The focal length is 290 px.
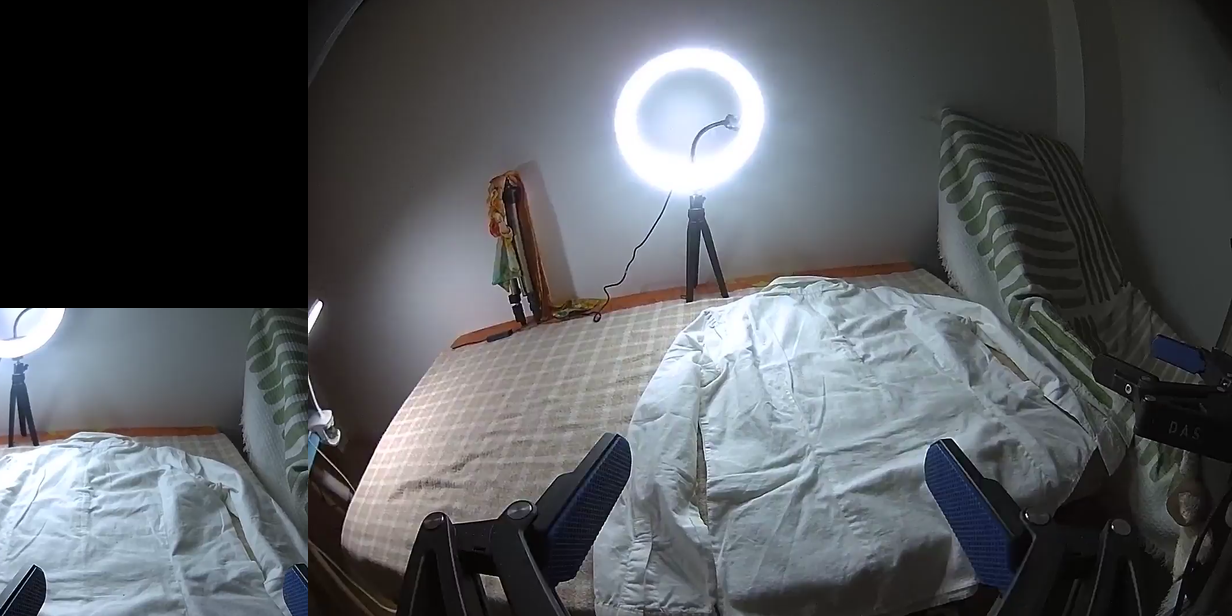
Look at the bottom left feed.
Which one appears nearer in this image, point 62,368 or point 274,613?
point 274,613

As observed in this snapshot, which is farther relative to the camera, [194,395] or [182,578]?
[194,395]

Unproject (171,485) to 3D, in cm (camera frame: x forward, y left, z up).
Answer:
(47.2, -2.8, -3.7)

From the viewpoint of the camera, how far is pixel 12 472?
538mm

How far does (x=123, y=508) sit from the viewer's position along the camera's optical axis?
45.1cm

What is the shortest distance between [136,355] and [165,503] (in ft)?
1.35

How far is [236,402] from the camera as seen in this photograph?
0.77m

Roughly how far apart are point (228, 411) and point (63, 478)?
1.563 ft

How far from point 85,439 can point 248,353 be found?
17.23 inches

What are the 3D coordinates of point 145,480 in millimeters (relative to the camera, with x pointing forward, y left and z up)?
(517, 15, -32)

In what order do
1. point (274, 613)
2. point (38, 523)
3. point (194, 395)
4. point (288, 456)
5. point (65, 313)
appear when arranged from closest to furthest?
point (274, 613) → point (38, 523) → point (288, 456) → point (65, 313) → point (194, 395)

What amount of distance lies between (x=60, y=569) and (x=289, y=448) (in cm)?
46.3

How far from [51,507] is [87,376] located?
0.39 m

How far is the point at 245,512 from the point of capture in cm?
38.5

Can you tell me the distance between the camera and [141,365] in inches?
27.87

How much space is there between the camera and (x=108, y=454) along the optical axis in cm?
60.0

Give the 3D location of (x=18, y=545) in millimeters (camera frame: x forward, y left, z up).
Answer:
(368, 190, -113)

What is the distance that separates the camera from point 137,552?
0.37 m

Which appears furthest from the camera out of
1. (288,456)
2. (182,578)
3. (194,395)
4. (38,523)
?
(194,395)

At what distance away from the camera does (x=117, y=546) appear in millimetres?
377

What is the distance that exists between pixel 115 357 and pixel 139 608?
58.7 centimetres

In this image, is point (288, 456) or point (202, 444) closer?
point (288, 456)

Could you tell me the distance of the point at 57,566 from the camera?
1.115 ft
